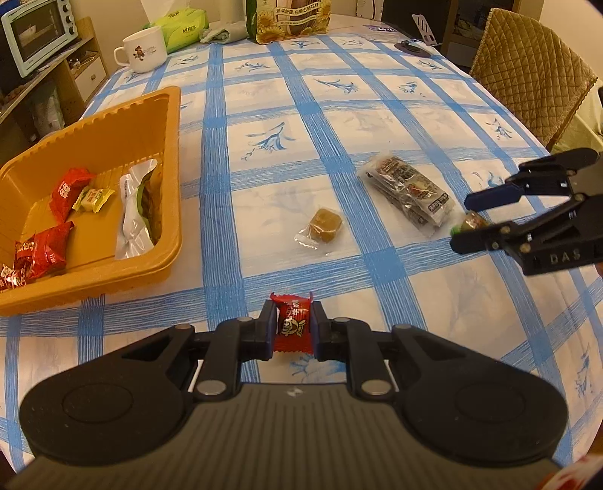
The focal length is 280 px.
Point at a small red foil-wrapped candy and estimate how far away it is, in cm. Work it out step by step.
Location: (292, 323)
Endpoints: (291, 294), (291, 352)
Span in pixels = 352 - 294 = 58 px
True span: about 3.2 cm
Depth = focal length * true span / span in pixels = 280 * 3.2 / 58 = 15.4 cm
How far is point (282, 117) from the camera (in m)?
0.311
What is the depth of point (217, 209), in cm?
23.4
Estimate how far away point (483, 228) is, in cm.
16.1
